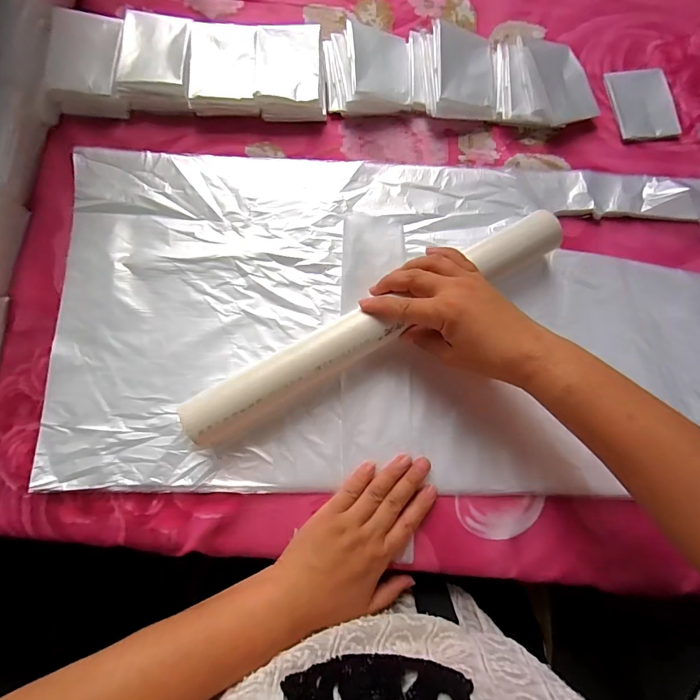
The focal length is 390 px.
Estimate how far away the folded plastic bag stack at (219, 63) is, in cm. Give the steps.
Edge pixels: (223, 23), (223, 115)
Real size ≈ 9.3 cm
Apparent size = 115 − 23 = 92 px
Depth = focal length × real size / apparent size = 390 × 9.3 / 92 = 39.4 cm
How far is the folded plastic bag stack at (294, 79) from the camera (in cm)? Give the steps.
Edge pixels: (290, 25), (290, 122)
Real size ≈ 9.8 cm
Apparent size = 122 − 25 = 97 px
Depth = focal length × real size / apparent size = 390 × 9.8 / 97 = 39.4 cm
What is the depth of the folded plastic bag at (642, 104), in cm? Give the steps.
Edge pixels: (634, 70), (654, 140)
Real size ≈ 7.8 cm
Apparent size = √((654 − 634)² + (140 − 70)²) = 73 px
Depth = focal length × real size / apparent size = 390 × 7.8 / 73 = 41.7 cm
